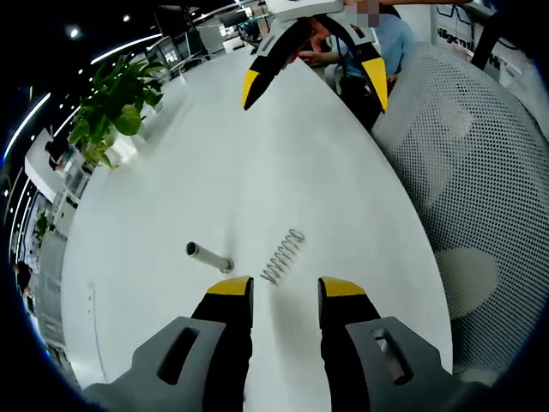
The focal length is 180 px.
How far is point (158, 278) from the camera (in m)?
0.177
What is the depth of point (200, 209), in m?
0.217
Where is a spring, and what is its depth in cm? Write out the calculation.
Pixel: (280, 261)
Edges: (268, 280), (300, 232)
Span in pixels = √((300 - 268)² + (280 - 232)²) = 58 px
Actual span ≈ 5.5 cm
Depth = focal length × actual span / span in pixels = 180 × 5.5 / 58 = 17.1 cm
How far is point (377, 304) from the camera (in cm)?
12.1
